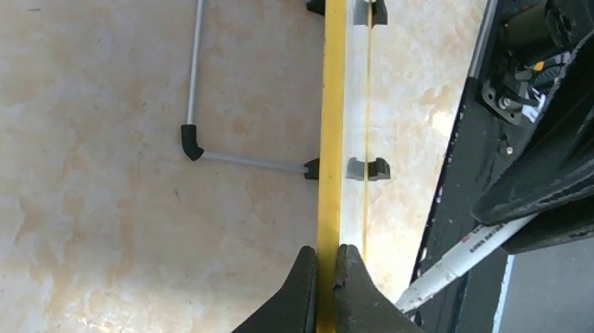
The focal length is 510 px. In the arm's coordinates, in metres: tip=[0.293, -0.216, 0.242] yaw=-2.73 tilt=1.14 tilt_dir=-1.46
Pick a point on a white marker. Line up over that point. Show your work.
White marker: pixel (477, 245)
Going straight down, the gripper lands at: (143, 271)
Offset right in the picture: about 0.065 m
Offset up in the picture: about 0.007 m
Picture right, in the arm's axes = (cos(yaw), sin(yaw)) = (cos(-2.73), sin(-2.73)) = (-0.916, -0.400)
Picture up, in the arm's axes = (-sin(yaw), cos(yaw)) = (0.400, -0.916)
Move = offset right * picture right + offset up * picture up = 0.065 * (-0.916, -0.400) + 0.007 * (0.400, -0.916) = (-0.057, -0.032) m
New position = tip + move = (0.293, -0.216) + (-0.057, -0.032) = (0.236, -0.248) m
Length of the move = sqrt((-0.057)^2 + (-0.032)^2) = 0.065 m
Lined up to begin with (within 0.02 m)? 0.065 >= 0.02, so no
